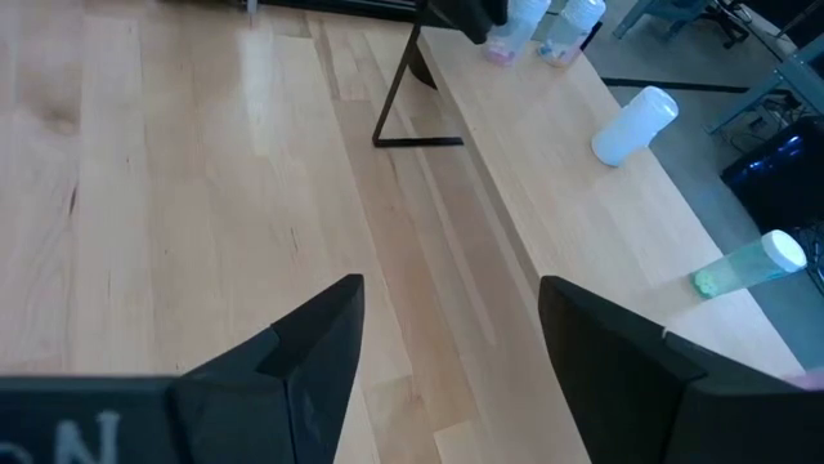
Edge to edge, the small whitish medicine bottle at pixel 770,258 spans 26 millimetres.
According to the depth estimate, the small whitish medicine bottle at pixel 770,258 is 265 millimetres from the camera.
